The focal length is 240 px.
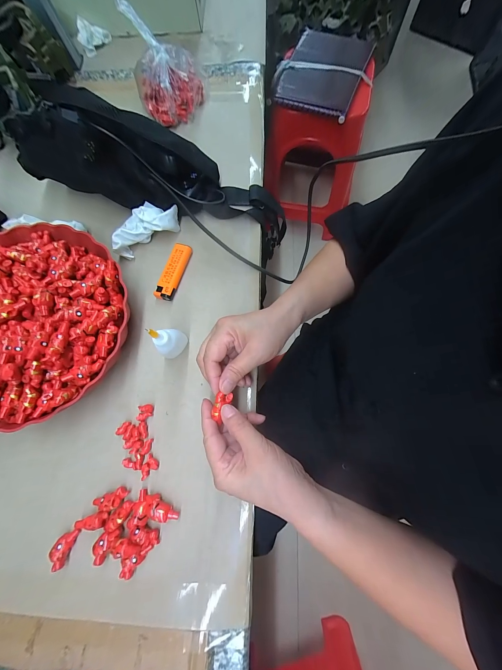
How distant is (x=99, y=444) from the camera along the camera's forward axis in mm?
283

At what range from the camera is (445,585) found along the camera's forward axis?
0.204m

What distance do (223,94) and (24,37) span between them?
1.083ft

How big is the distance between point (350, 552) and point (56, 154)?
0.509m

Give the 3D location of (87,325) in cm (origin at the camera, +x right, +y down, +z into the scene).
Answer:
(-17.1, -0.9, 25.6)

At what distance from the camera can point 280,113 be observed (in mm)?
734

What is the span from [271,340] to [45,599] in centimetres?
35.2

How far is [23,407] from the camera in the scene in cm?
23.9

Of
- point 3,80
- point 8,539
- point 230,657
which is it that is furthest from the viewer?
point 3,80

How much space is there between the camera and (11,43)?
1.314ft

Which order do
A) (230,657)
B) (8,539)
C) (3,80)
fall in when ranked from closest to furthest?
(230,657), (8,539), (3,80)

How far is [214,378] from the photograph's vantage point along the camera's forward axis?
9.73 inches

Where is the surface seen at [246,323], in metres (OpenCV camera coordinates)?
(-0.005, -0.011, 0.248)

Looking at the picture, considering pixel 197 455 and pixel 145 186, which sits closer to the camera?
pixel 197 455

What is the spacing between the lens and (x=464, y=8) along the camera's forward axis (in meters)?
1.369

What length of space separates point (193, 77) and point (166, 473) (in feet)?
1.862

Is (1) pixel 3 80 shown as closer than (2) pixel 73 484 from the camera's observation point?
No

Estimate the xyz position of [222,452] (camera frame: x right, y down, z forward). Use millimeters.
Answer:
(-27, 111, 229)

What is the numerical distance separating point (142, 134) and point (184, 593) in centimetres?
50.1

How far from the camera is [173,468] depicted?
0.272 m

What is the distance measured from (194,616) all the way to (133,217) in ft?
1.510

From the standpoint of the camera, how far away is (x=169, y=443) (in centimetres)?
28.0

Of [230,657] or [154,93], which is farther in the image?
[154,93]
